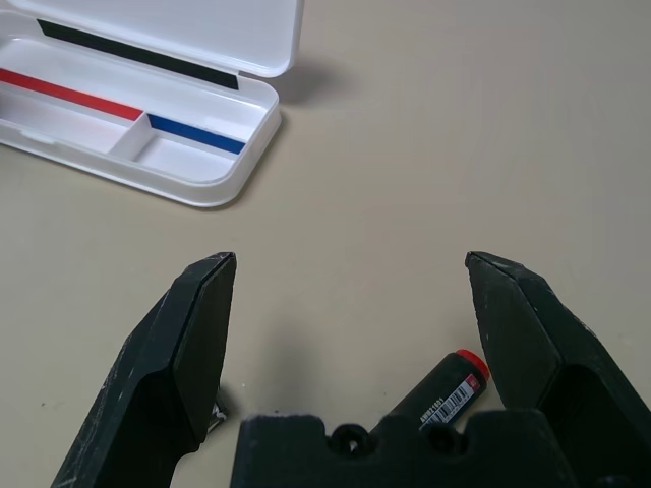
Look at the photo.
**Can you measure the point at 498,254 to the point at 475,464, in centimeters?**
Close to 14.8 cm.

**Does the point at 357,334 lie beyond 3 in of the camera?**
yes

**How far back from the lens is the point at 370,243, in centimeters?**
Approximately 18.5 cm.

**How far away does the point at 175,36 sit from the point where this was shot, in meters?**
Roughly 0.233 m.

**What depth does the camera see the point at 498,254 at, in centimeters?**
Close to 18.6 cm.

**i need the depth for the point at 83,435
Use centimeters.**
The depth is 6.4 cm.

